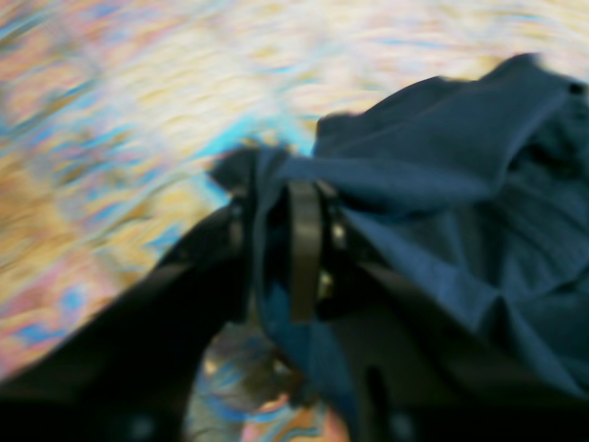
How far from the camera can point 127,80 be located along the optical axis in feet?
0.903

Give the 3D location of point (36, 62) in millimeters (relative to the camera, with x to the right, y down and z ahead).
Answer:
(-220, -134, 274)

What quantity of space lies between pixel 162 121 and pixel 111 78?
6.1 cm

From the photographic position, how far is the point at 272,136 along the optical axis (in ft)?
0.882

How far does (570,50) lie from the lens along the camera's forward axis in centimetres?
31.7

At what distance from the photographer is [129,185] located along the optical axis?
0.251 m

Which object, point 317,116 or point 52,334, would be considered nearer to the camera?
point 52,334

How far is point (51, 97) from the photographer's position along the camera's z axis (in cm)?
26.7

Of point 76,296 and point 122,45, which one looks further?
point 122,45

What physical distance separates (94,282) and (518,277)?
0.288 meters

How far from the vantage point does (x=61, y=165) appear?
0.252 meters

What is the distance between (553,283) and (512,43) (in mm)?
228

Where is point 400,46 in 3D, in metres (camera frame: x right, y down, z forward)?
(0.095, -0.156, 0.302)

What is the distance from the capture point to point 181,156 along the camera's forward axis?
25.9 cm

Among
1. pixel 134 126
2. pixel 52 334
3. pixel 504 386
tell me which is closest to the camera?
pixel 504 386

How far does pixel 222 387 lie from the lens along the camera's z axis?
21.9 centimetres

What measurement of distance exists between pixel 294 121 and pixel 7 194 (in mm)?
228

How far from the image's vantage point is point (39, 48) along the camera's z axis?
0.279 metres

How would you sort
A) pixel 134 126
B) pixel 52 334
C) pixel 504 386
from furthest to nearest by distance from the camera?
pixel 134 126 > pixel 52 334 > pixel 504 386

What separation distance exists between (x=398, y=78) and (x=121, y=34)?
0.804 ft

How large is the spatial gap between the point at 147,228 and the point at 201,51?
0.530 feet

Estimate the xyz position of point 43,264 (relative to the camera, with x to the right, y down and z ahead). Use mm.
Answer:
(-180, 31, 231)
